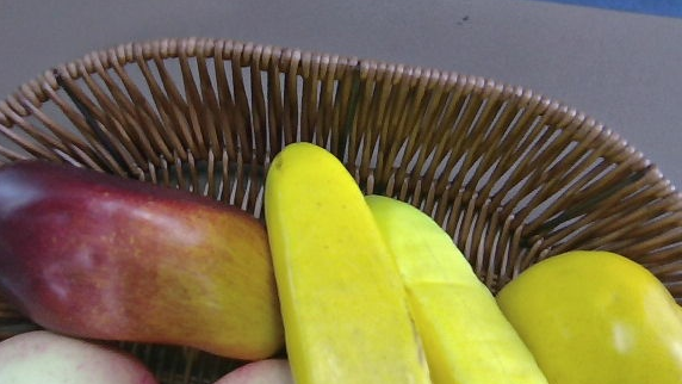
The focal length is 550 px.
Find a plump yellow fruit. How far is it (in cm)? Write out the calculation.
Position in the image: (357, 359)
Opposite edges: (287, 347), (409, 319)
Apparent span = sqrt((409 - 287)^2 + (347 - 319)^2) = 125 px
Physical span ≈ 3.5 cm
Distance = focal length * physical span / apparent span = 550 * 3.5 / 125 = 15.4 cm
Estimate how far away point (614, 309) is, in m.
0.164
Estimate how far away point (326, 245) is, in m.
0.166
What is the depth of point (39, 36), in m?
0.244
